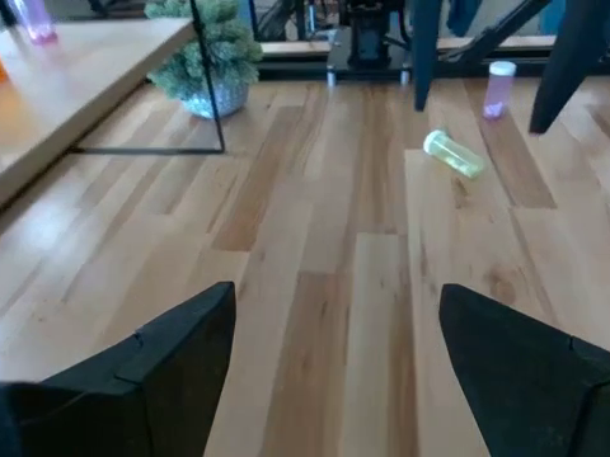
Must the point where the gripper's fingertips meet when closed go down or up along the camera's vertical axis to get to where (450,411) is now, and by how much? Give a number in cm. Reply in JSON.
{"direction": "down", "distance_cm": 8.6}

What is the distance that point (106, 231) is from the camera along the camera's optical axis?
38.7 centimetres

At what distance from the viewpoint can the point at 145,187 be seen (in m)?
0.441

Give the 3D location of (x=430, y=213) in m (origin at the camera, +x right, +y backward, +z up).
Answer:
(0.113, -0.370, 0.013)

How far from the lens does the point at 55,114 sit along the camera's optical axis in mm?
241

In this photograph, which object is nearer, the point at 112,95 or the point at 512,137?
the point at 112,95

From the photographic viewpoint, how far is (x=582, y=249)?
12.68 inches

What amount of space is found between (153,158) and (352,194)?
0.247 meters

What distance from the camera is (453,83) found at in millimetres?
584

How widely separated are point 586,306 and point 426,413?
0.470ft

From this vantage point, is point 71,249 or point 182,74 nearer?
point 71,249

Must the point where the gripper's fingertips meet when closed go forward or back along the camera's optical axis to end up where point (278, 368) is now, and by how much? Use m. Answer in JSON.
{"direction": "forward", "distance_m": 0.155}

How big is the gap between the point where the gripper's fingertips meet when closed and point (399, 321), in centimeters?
18.9

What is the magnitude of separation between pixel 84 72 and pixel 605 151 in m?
0.488

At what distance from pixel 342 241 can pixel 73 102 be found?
0.719ft

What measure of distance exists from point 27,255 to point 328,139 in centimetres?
32.8

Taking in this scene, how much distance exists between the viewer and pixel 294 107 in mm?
563

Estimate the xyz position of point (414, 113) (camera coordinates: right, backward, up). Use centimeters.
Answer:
(14.0, -52.1, 14.6)

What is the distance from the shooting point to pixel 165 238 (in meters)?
0.372

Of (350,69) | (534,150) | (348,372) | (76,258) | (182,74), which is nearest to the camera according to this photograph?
(348,372)

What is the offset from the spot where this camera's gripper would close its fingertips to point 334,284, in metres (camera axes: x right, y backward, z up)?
(0.012, -0.206, -0.023)

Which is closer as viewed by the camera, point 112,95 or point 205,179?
point 112,95

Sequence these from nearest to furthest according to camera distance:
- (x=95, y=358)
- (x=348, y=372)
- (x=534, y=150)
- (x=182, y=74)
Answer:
(x=95, y=358), (x=348, y=372), (x=534, y=150), (x=182, y=74)

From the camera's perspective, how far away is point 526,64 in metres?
0.572

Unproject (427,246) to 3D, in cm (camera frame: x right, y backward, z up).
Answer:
(10.1, -33.8, -1.5)

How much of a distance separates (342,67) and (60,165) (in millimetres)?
398

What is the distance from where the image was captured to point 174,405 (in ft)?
0.220
